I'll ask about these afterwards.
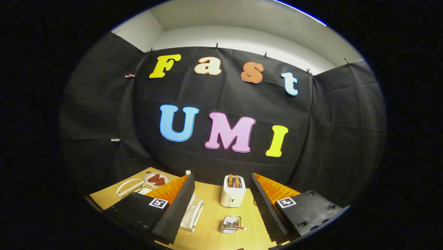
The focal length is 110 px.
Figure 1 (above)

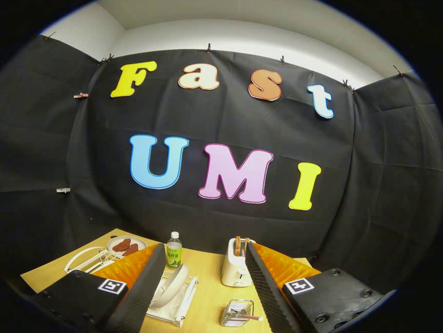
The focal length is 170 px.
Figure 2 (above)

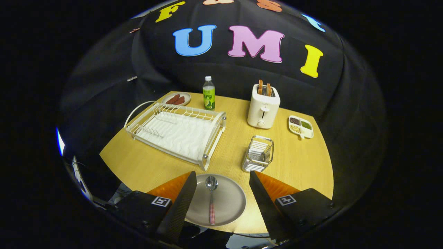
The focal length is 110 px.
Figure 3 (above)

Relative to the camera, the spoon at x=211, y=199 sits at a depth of 26.1 centimetres.
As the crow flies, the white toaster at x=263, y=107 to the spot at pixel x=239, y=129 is 15.6 centimetres.
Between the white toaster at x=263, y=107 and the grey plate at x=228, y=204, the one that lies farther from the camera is the white toaster.
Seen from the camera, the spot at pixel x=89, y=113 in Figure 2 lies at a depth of 80.5 centimetres.
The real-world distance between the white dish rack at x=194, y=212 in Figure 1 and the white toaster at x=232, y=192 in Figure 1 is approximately 23.7 centimetres.
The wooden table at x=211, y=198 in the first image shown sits 59.8 centimetres from the camera.
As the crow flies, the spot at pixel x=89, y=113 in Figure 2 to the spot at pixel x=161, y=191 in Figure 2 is 79.2 centimetres.
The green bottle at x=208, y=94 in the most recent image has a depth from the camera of 52.2 centimetres.
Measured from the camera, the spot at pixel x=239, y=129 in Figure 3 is 50.3 centimetres away.
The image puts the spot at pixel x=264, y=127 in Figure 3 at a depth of 49.3 centimetres.
